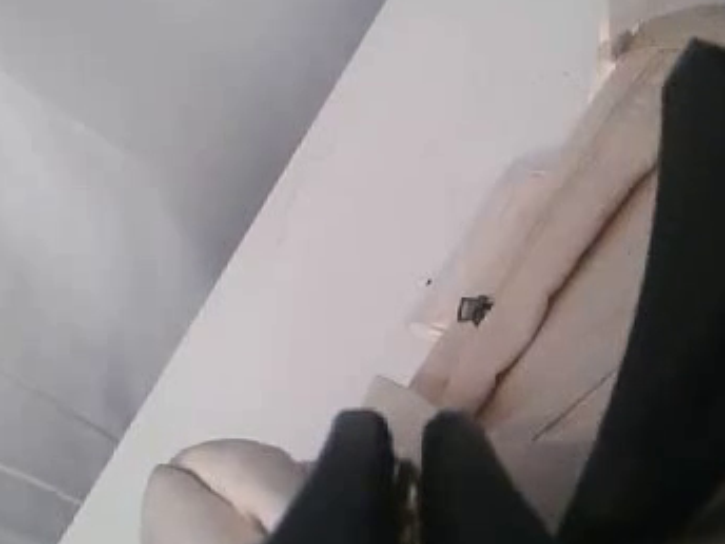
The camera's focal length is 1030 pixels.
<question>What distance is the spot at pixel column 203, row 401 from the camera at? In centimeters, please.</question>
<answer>approximately 69.5 cm</answer>
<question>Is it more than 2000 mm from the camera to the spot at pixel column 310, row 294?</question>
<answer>nope</answer>
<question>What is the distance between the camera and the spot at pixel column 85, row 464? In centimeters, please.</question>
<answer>approximately 78.5 cm</answer>
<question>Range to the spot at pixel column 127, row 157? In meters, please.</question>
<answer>approximately 0.756 m</answer>
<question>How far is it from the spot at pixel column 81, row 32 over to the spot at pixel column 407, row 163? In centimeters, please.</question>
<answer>approximately 24.1 cm</answer>
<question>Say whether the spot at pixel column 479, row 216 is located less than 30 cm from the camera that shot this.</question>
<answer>nope</answer>
